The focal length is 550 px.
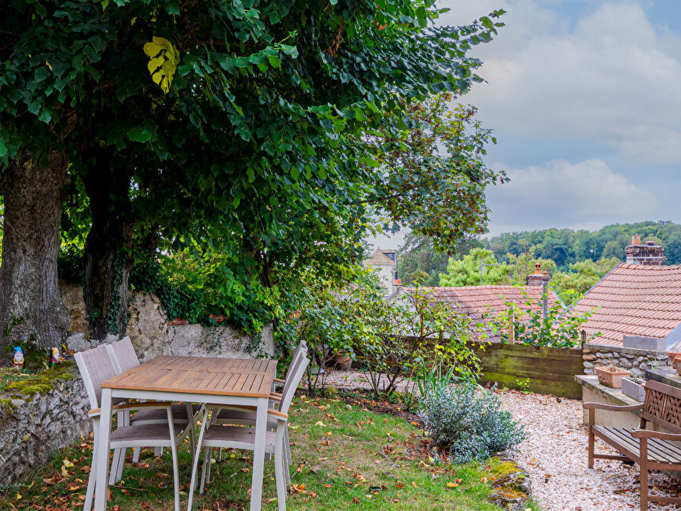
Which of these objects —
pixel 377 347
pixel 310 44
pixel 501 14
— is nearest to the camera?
pixel 310 44

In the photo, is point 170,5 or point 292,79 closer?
point 170,5

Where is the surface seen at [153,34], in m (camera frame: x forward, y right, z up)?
(4.40, -1.50, 1.75)

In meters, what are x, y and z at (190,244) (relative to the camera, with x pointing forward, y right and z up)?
(8.52, -2.39, 0.16)

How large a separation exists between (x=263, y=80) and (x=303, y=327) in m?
4.64

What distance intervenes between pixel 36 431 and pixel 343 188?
14.8 ft

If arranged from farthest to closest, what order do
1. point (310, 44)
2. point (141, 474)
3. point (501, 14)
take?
1. point (501, 14)
2. point (310, 44)
3. point (141, 474)

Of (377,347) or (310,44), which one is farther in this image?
(377,347)

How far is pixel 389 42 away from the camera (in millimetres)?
6557

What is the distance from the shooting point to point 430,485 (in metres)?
4.74

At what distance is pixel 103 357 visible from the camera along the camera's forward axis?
4090mm

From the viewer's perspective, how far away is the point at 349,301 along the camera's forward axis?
9.67m

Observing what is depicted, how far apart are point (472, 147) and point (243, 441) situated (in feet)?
30.3

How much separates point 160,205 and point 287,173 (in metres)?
2.01

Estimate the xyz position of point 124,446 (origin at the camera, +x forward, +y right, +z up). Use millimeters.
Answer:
(3748, -1547, -1368)

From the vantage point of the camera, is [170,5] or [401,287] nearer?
[170,5]

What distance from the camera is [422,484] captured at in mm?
4762

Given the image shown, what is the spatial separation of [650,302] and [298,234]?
9742 millimetres

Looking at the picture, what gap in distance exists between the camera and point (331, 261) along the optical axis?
9.51 meters

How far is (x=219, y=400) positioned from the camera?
3629mm

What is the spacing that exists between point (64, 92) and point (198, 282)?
17.9 feet

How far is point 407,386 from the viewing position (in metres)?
9.95

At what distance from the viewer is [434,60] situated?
6951 mm
